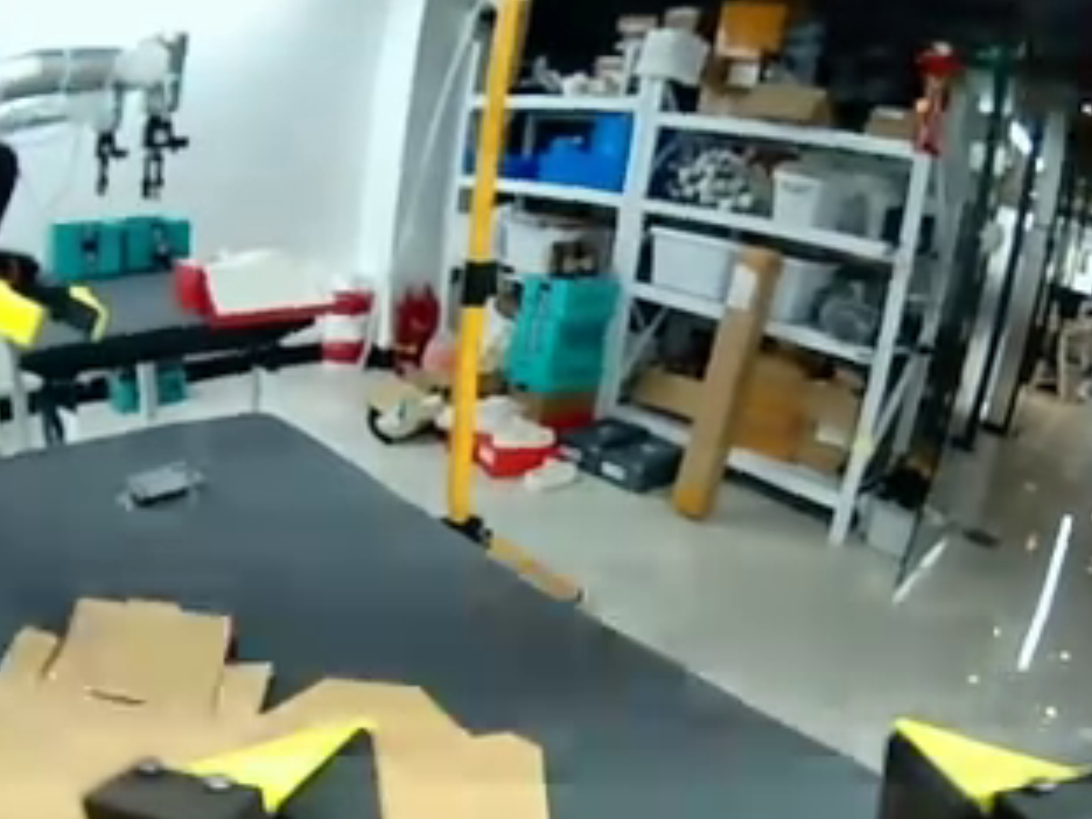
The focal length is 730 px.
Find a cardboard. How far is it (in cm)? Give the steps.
Location: (757, 271)
Edges: (690, 517), (761, 249)
Apparent size = √((761 - 690)² + (517 - 249)²) = 277 px
Real size ≈ 97.7 cm
Distance from the camera = focal length · real size / apparent size = 730 · 97.7 / 277 = 257.5 cm
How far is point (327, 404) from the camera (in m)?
3.092
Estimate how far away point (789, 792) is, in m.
0.427
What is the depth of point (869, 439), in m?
2.476
